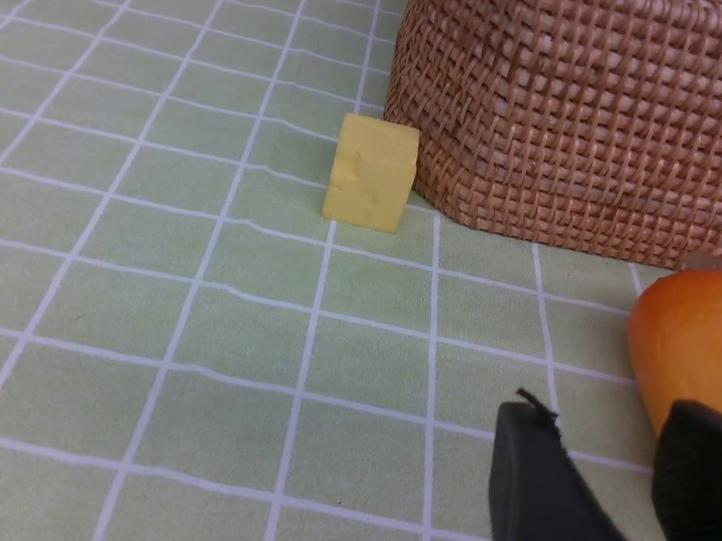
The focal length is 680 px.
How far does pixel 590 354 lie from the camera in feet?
0.937

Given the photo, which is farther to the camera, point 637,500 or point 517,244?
point 517,244

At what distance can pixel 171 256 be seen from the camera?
276 millimetres

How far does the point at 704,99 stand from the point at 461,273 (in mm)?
118

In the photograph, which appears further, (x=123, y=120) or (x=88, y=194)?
(x=123, y=120)

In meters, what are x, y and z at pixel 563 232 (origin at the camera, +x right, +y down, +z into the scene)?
(0.095, -0.018, 0.323)

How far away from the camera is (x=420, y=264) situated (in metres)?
0.302

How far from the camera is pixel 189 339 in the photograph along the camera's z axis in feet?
0.816

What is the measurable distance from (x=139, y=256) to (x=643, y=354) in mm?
197

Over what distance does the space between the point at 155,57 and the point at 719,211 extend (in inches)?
11.68

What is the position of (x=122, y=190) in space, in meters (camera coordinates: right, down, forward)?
(-0.106, -0.035, 0.298)

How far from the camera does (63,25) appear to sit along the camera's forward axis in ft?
1.253

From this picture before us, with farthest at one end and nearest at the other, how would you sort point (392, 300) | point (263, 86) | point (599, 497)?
point (263, 86) > point (392, 300) > point (599, 497)

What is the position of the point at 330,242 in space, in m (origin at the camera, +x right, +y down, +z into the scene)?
(-0.014, -0.013, 0.300)

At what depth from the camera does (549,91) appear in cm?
27.7

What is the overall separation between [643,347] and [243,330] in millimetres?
148

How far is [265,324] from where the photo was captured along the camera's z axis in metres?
0.260

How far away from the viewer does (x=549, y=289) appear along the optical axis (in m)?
0.308

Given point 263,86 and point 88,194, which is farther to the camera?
point 263,86

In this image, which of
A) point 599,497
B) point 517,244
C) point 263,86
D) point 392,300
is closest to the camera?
point 599,497

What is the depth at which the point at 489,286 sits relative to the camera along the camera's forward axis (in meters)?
0.302

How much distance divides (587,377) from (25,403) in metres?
0.208

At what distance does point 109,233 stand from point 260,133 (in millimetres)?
102
